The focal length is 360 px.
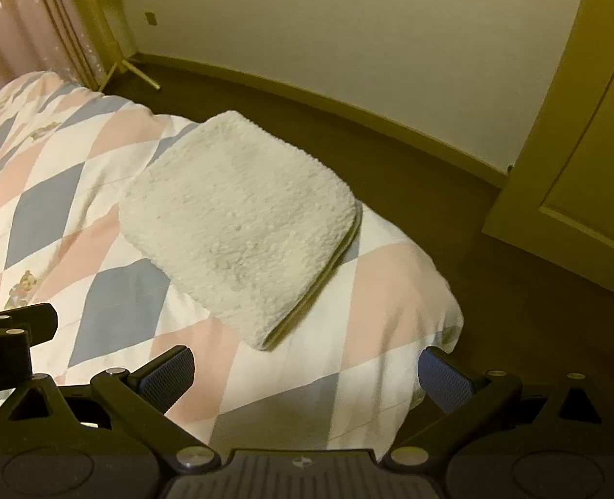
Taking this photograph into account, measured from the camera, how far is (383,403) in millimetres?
343

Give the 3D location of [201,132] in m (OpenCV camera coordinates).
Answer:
(-0.150, -0.168, 0.483)

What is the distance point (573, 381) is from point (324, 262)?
0.323 meters

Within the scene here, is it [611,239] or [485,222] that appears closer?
[611,239]

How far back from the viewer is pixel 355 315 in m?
0.378

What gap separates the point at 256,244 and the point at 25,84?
1.096m

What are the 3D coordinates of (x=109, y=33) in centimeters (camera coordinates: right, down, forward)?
(-108.9, -122.6, 152.7)

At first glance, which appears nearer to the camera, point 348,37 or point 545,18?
point 545,18

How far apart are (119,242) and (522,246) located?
1162 millimetres

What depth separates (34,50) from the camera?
123.7 centimetres

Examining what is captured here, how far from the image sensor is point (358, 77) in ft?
4.192

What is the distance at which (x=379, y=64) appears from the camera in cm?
117.3

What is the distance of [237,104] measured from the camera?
1.585m

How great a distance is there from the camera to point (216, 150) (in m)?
0.461

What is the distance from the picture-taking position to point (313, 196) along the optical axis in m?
0.422

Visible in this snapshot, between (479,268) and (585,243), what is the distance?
1.241ft

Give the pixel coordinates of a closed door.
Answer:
(607, 133)

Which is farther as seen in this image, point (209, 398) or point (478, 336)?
point (478, 336)
